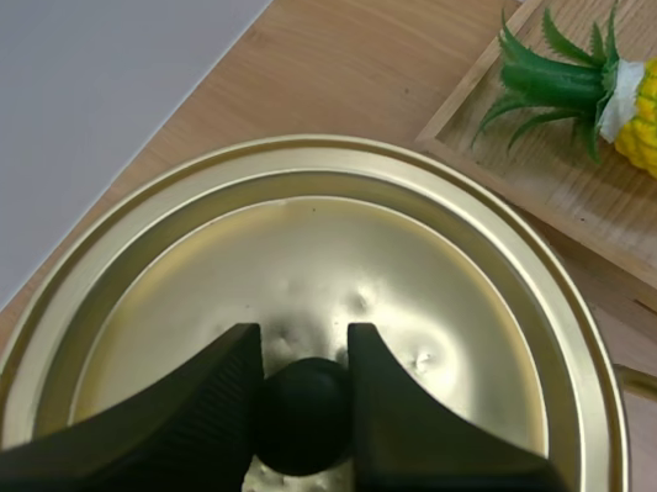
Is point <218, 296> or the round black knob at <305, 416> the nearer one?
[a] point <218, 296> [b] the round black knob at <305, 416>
b
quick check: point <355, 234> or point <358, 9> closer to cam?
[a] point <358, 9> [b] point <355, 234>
b
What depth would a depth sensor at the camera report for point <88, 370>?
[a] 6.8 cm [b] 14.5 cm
b
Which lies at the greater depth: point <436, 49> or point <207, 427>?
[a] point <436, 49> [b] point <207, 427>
a
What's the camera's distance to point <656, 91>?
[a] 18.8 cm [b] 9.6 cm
a
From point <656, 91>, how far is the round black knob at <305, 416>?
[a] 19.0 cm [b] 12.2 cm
a
